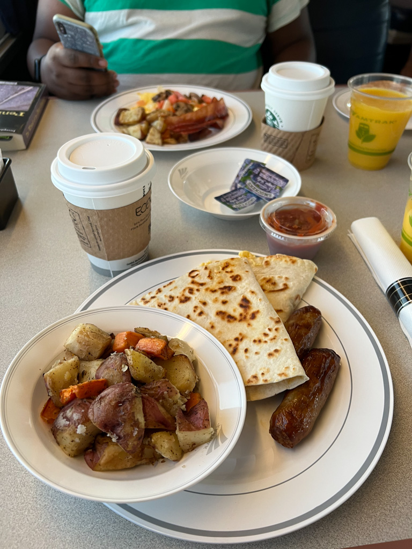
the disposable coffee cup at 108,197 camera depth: 42.4 centimetres
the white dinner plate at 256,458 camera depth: 37.2 centimetres
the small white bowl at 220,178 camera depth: 63.7 centimetres
